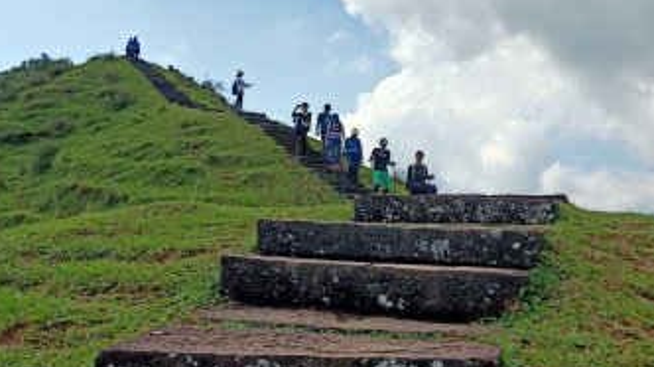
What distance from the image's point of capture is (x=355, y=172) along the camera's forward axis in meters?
20.7

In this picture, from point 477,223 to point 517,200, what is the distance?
63 centimetres

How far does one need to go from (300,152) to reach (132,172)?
447 centimetres

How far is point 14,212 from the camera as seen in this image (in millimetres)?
20535

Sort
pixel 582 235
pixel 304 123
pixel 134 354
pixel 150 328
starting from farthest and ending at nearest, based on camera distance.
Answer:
pixel 304 123, pixel 582 235, pixel 150 328, pixel 134 354

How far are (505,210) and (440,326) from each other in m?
3.69

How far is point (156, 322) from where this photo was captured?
5.81 m

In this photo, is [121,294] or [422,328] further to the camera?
[121,294]

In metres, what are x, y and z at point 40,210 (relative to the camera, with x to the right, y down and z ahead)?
(-6.88, 0.63, 20.70)

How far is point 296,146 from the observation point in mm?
23943

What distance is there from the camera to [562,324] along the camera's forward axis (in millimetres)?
5476

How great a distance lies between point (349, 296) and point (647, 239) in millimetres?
3649

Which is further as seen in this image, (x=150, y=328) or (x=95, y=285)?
(x=95, y=285)

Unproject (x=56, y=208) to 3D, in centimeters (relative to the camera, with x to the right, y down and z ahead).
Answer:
(-644, 58, 2047)

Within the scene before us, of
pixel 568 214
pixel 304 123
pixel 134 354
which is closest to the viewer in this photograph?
pixel 134 354

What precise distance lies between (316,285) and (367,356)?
182 cm

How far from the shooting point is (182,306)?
6190mm

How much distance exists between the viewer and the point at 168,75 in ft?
133

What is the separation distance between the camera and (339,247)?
7.12m

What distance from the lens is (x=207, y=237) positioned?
338 inches

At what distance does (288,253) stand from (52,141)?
2331cm

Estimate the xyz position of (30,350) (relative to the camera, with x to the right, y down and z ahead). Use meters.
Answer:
(-1.95, 1.09, 5.70)

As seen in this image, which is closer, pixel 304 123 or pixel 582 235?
pixel 582 235
